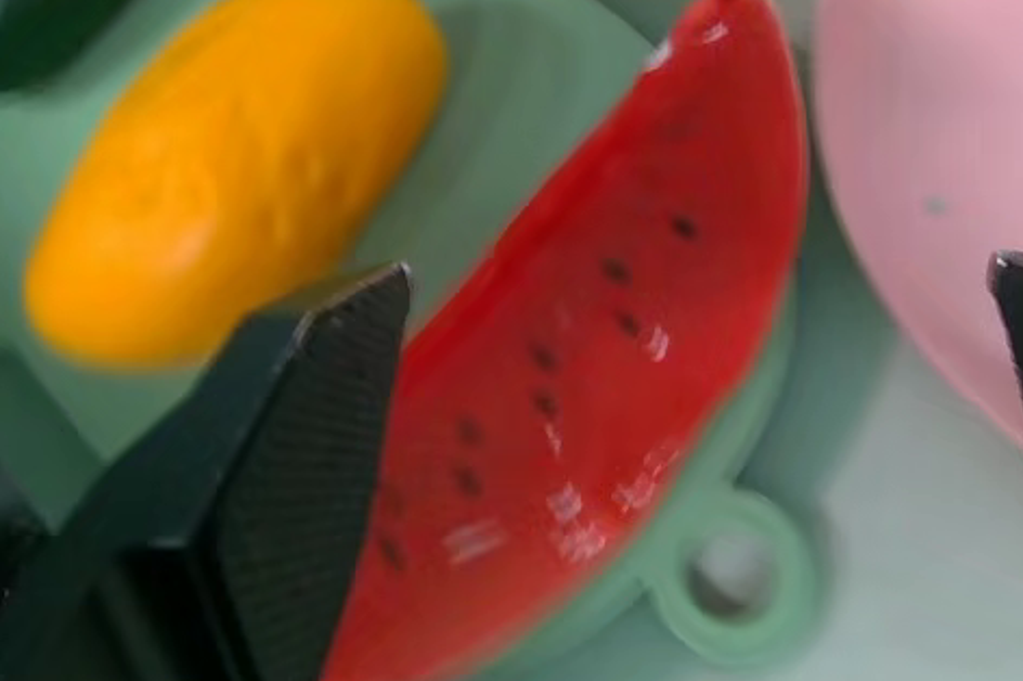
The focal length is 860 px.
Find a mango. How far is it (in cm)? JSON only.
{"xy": [226, 185], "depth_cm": 17.0}
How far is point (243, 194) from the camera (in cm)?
17.0
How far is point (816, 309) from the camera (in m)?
0.19
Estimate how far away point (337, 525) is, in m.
0.08
